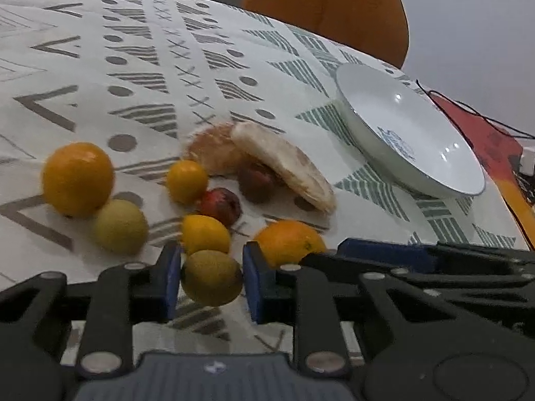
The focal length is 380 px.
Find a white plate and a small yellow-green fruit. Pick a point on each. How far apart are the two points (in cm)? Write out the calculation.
White plate: at (399, 129), depth ≈ 41.1 cm
Small yellow-green fruit: at (210, 274), depth ≈ 12.9 cm
Difference across the image ≈ 23.0 cm
Depth difference = 41.1 - 12.9 = 28.2 cm
Total distance = √(difference across the image² + depth difference²) = √(23.0² + 28.2²) = 36.4 cm
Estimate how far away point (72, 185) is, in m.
0.17
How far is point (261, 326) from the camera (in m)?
0.18
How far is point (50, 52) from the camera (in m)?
0.28
